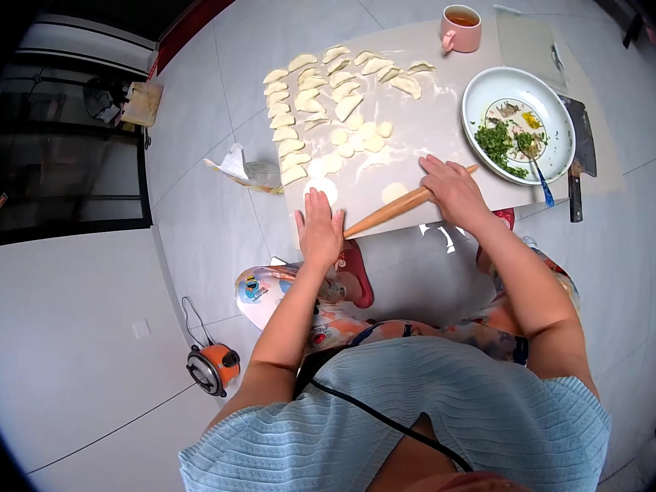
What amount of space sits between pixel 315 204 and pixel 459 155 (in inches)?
12.12

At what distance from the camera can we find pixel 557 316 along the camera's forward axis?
0.718ft

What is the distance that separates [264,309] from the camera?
464 mm

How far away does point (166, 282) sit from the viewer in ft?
4.238

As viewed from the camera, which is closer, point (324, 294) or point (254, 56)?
point (324, 294)

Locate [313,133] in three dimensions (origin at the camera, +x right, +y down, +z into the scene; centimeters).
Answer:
(-3.5, -25.1, 52.7)

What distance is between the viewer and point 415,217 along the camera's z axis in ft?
1.505

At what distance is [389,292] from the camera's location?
846 millimetres

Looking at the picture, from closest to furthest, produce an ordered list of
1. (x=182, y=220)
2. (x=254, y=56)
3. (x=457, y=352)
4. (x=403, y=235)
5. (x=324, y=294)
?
1. (x=457, y=352)
2. (x=324, y=294)
3. (x=403, y=235)
4. (x=254, y=56)
5. (x=182, y=220)

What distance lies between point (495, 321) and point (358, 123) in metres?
0.477

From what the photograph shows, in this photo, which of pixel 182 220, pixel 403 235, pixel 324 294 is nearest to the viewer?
pixel 324 294

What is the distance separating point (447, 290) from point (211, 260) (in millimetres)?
1049

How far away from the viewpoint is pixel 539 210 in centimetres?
62.1

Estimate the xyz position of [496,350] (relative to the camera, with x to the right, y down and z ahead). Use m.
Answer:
(0.300, 0.187, 0.353)

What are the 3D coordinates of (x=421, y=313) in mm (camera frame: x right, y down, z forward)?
(320, 231, 809)

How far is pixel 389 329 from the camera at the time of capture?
46.0cm

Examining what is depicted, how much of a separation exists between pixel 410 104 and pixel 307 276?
0.402m

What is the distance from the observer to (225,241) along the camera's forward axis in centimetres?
109.7

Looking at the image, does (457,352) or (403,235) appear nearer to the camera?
(457,352)

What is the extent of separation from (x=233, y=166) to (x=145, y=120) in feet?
3.768

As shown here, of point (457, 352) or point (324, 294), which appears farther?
point (324, 294)

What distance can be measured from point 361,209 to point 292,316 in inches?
9.88

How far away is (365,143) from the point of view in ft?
1.574
